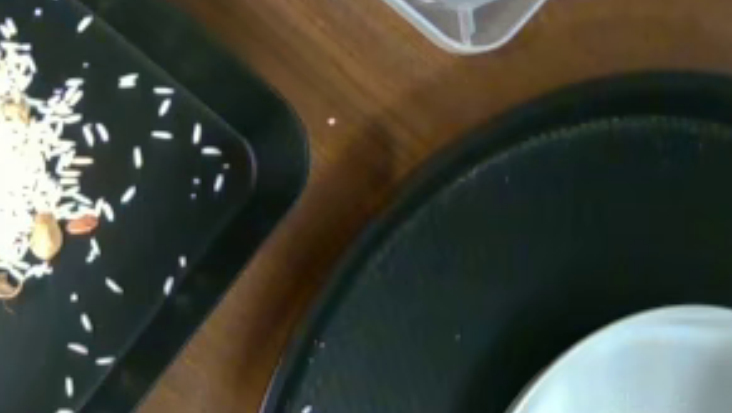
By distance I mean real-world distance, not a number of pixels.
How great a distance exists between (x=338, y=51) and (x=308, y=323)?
106 mm

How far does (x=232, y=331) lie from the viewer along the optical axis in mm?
298

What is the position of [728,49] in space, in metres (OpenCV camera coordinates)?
(0.156, -0.068, 0.374)

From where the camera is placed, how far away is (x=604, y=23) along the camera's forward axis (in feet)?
1.166

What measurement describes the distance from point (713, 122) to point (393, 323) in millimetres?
165

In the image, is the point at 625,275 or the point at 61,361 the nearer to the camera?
the point at 61,361

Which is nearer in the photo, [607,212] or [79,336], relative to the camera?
[79,336]

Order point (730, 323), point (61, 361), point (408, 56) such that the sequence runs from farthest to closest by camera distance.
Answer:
point (730, 323) > point (408, 56) > point (61, 361)

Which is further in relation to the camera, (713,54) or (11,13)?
(713,54)

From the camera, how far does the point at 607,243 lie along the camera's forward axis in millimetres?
345

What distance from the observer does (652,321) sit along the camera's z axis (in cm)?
33.9

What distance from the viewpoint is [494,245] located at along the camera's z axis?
32.8 centimetres

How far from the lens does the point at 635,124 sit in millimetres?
351

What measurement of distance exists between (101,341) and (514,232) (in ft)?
0.539

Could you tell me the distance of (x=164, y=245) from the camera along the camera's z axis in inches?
11.45

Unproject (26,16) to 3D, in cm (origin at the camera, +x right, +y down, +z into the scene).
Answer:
(-11.9, -6.7, 28.0)

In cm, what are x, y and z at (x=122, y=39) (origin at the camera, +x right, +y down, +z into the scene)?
(-8.8, -6.0, 29.0)

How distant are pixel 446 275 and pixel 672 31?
148mm

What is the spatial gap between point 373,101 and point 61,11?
0.120m

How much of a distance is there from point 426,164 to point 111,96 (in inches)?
4.62

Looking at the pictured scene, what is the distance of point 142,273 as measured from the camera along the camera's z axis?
0.288m

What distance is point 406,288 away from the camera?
314mm

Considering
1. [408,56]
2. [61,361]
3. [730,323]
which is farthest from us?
[730,323]
